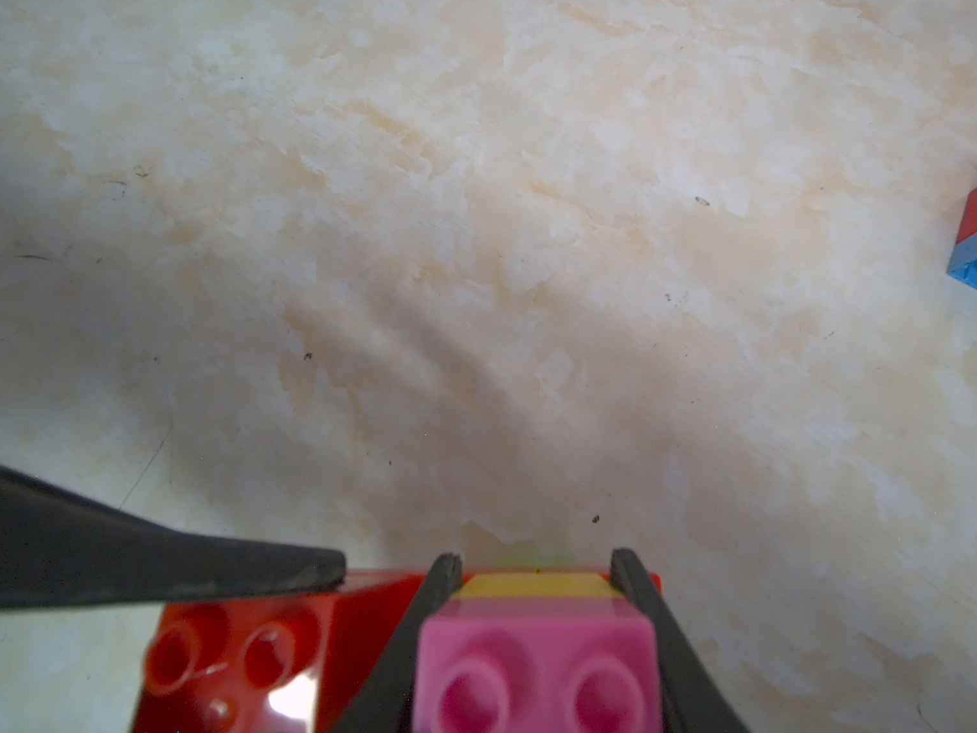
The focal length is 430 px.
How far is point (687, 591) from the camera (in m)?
0.163
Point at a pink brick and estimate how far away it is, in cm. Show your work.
Position in the image: (538, 670)
Endpoints: (417, 665), (657, 665)
Apparent size = 657 - 417 = 240 px
Physical size ≈ 3.1 cm
Distance = focal length × physical size / apparent size = 430 × 3.1 / 240 = 5.6 cm
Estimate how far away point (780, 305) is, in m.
0.209
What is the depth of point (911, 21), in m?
0.289
